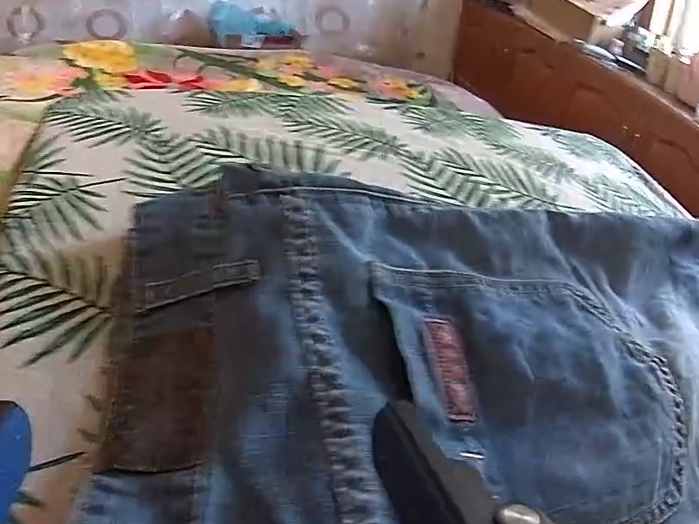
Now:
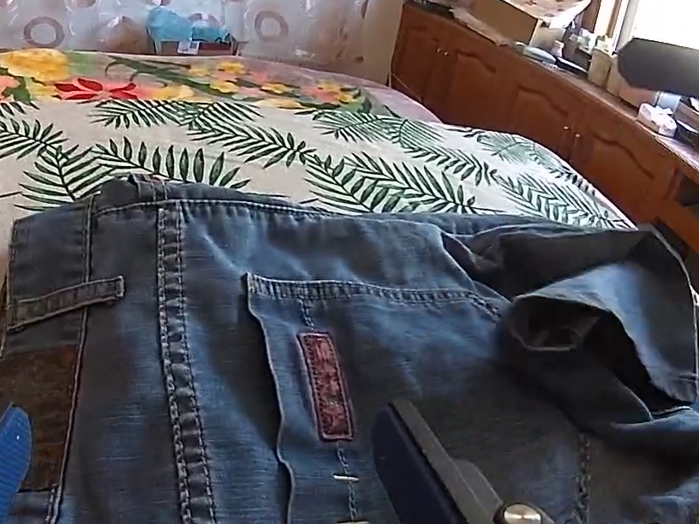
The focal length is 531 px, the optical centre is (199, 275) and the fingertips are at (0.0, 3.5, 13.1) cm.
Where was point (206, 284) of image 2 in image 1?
[335, 269]
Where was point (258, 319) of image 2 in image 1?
[385, 304]
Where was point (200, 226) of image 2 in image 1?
[324, 213]
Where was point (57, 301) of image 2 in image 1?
[187, 284]
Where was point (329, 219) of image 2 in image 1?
[440, 210]
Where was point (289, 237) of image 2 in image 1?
[405, 226]
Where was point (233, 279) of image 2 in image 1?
[359, 265]
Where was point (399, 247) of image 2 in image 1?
[506, 237]
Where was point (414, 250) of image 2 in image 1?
[519, 241]
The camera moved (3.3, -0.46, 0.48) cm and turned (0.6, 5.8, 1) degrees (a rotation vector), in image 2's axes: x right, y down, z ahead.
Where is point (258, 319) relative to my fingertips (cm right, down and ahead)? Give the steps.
In image 1: (385, 304)
Lens distortion: too large to triangulate
Estimated depth ~ 21.6 cm
Right of the camera = (x - centre x) * depth / focal length = (258 - 199) * 21.6 / 531 = 2.4 cm
Down from the camera = (y - centre y) * depth / focal length = (319 - 275) * 21.6 / 531 = 1.8 cm
Offset = (right, down, depth) - fingertips = (2.4, 1.8, 21.6) - (0.0, 3.5, 13.1) = (2.4, -1.7, 8.5) cm
Would closing now pinch that exact spot? no
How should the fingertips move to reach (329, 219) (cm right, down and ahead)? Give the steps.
In image 1: (440, 210)
Lens distortion: too large to triangulate
Estimated depth ~ 26.7 cm
Right of the camera ~ 6.7 cm
Down from the camera ~ -2.9 cm
Offset = (right, down, depth) - fingertips = (6.7, -2.9, 26.7) - (0.0, 3.5, 13.1) = (6.7, -6.4, 13.6) cm
Would closing now pinch that exact spot? no
